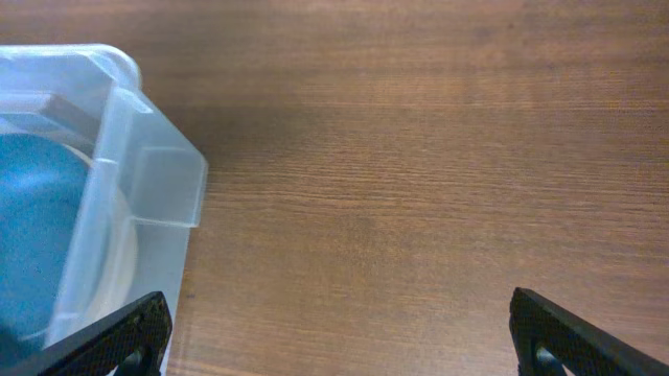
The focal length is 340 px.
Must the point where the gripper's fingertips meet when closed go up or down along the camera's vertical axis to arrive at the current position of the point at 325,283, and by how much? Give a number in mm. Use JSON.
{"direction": "down", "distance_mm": 47}

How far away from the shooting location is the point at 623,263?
0.869 feet

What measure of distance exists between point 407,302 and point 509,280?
84 mm

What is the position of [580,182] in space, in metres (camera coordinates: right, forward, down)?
(0.212, 0.286, -0.004)

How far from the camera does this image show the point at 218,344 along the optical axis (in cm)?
28.4

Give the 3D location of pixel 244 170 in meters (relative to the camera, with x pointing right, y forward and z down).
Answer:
(-0.084, 0.327, -0.015)

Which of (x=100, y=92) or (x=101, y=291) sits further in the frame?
(x=100, y=92)

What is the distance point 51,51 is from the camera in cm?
21.1

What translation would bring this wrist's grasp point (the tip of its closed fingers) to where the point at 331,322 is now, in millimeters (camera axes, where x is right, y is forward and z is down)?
(1, 184, 77)

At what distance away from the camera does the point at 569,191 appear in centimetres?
28.5

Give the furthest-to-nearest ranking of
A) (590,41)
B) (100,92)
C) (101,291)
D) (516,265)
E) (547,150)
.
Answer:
1. (590,41)
2. (547,150)
3. (516,265)
4. (100,92)
5. (101,291)

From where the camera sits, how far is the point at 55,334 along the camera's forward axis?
161mm

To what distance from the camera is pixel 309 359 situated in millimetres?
272

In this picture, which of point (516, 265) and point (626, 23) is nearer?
point (516, 265)

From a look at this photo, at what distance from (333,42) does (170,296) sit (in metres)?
0.294

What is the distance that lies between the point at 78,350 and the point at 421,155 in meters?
0.285

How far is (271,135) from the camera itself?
33.4cm

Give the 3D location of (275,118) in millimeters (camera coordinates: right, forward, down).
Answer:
(-56, 339, -68)

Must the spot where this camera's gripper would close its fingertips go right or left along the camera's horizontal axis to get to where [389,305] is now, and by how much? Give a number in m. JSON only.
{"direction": "right", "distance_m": 0.048}

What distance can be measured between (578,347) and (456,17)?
0.356 m

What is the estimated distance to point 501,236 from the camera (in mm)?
282

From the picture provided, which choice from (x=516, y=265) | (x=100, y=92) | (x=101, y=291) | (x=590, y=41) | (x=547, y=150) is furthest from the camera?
(x=590, y=41)

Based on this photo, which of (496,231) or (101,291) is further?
(496,231)

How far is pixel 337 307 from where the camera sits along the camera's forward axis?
0.923 ft

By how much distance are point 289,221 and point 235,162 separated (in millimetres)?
81

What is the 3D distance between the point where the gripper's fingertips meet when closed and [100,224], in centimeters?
15.2

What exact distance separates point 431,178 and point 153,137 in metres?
0.227
